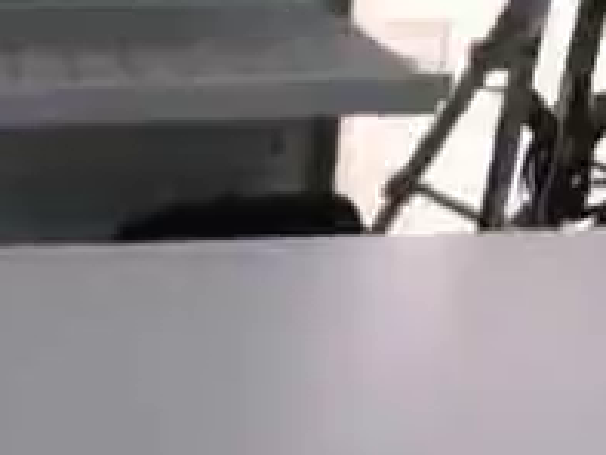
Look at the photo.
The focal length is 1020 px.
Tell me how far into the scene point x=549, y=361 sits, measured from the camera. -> 0.42 metres
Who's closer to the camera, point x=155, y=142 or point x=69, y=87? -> Point x=69, y=87
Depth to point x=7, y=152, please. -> 1.26 metres
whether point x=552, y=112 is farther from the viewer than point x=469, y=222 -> Nope
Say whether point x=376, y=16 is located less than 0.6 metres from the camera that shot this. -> Nope
